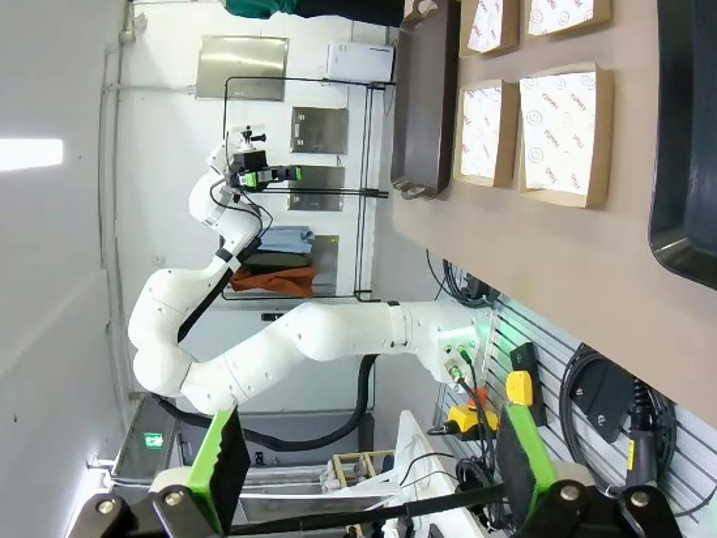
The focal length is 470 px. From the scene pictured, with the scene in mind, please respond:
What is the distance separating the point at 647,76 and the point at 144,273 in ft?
14.426

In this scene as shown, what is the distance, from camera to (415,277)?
343.5 centimetres

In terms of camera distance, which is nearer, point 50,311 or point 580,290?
point 580,290

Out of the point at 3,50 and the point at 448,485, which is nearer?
the point at 448,485

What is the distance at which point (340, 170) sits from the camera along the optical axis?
438.5 cm

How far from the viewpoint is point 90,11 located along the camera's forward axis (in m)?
2.866

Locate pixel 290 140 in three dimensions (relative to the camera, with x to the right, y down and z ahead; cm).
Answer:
(-62.5, -118.5, 423.0)

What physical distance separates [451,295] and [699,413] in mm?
746

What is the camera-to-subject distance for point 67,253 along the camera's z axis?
293.2 cm

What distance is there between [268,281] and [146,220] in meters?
1.276

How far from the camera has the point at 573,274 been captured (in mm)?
471

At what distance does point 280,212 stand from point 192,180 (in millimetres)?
867

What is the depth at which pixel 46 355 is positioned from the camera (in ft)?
8.175

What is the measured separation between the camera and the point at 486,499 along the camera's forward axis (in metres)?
0.630

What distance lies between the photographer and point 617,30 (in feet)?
1.235

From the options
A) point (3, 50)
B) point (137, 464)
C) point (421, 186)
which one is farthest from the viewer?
point (137, 464)

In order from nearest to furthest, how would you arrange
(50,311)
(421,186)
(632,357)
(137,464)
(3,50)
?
(632,357) < (421,186) < (3,50) < (50,311) < (137,464)

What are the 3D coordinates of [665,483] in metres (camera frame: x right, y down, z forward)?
(0.375, 0.260, 0.451)

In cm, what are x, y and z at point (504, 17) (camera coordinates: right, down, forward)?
(19.2, -33.5, 54.8)

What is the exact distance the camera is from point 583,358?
2.081ft

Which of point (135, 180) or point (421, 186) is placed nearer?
point (421, 186)

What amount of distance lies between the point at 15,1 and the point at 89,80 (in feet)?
4.518

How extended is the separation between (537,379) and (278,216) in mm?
3820
